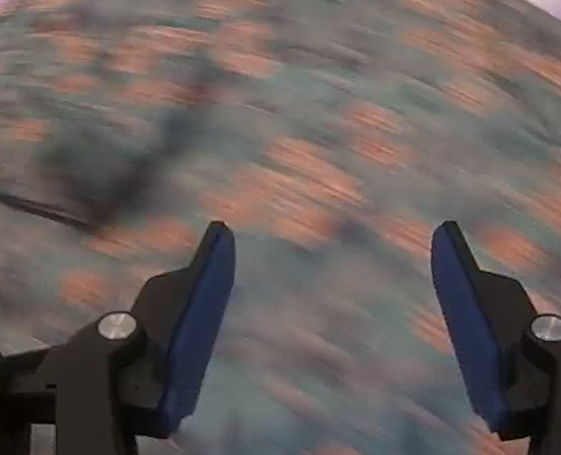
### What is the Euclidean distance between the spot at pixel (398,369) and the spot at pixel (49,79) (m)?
0.246 m

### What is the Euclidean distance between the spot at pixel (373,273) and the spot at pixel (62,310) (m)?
0.122 m

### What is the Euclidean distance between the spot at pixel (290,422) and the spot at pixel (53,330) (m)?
0.097 m

